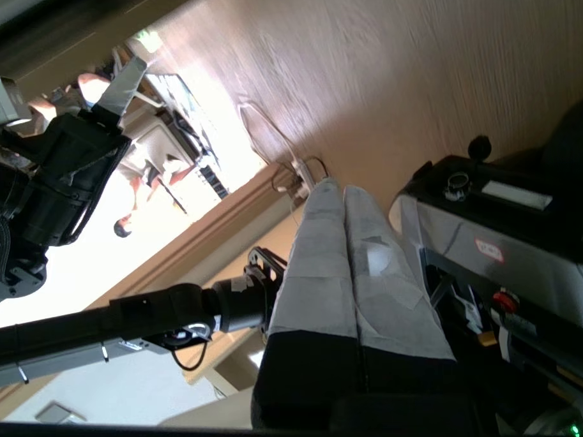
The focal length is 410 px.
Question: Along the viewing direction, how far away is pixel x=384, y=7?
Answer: Roughly 0.679 m from the viewpoint.

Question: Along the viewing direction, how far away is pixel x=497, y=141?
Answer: Roughly 0.675 m from the viewpoint.

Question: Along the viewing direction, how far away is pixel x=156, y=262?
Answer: Roughly 1.614 m from the viewpoint.

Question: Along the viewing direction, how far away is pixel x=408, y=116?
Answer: Roughly 0.835 m from the viewpoint.

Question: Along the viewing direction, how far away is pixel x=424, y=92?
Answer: Roughly 0.741 m from the viewpoint.

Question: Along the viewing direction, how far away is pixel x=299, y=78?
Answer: Roughly 1.112 m from the viewpoint.

